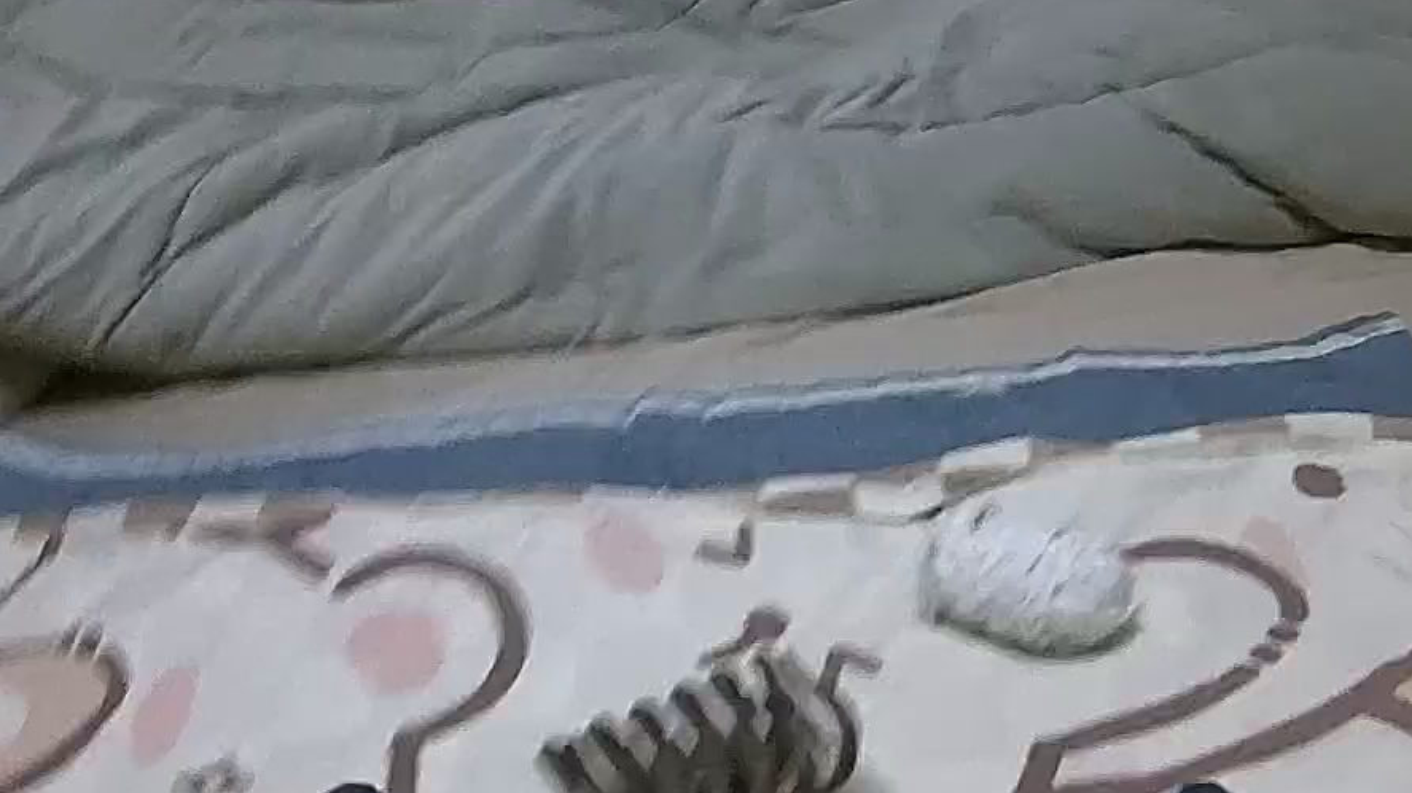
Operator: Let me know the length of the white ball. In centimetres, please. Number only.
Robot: 8.4
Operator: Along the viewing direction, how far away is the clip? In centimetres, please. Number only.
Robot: 36.5
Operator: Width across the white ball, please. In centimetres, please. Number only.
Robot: 4.9
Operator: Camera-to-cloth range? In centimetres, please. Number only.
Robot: 36.4
